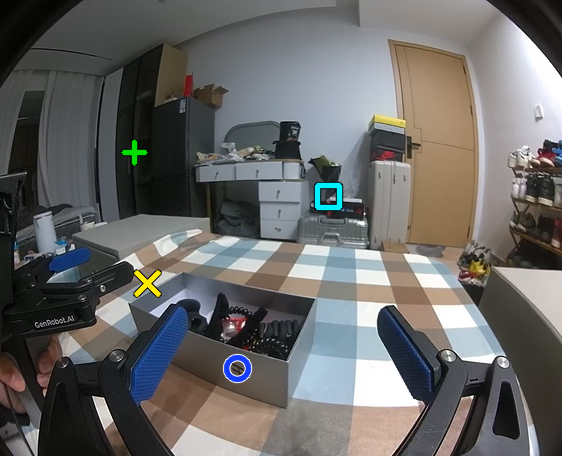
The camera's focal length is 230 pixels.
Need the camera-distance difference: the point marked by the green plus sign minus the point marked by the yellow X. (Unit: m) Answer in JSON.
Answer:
{"answer_m": 1.75}
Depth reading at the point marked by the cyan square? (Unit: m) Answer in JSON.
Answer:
{"answer_m": 1.99}
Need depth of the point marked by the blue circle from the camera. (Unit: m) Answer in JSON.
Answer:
{"answer_m": 0.15}
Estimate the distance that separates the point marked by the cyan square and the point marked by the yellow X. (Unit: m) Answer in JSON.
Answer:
{"answer_m": 1.79}
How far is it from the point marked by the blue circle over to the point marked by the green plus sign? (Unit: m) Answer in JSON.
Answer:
{"answer_m": 2.76}
